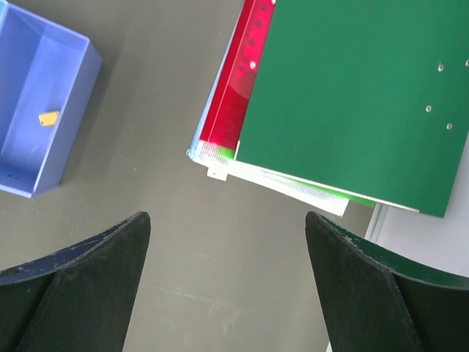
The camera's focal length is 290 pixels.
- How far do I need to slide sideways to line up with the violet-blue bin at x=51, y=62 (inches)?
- Close to 8.3in left.
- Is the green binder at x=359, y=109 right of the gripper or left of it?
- Right, that's it.
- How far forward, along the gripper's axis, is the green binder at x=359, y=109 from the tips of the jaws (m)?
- About 0.220m along the axis.
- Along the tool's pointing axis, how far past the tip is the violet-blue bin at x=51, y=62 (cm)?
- Roughly 23.8cm ahead of the tips.
